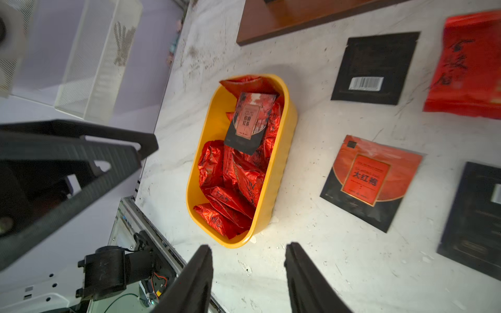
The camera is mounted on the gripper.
Would the hand remain short of the red foil tea bag at pixel (x=218, y=222) following a 11 cm forward move along its axis? -> yes
Work out how far left or right the barcode label at pixel (x=368, y=84) is from the claw. Answer in cm. Roughly is fine. Tell me briefly. -> Approximately 16 cm to the right.
30 cm forward along the gripper axis — would that still leave it short of the barcode label at pixel (x=368, y=84)? -> no
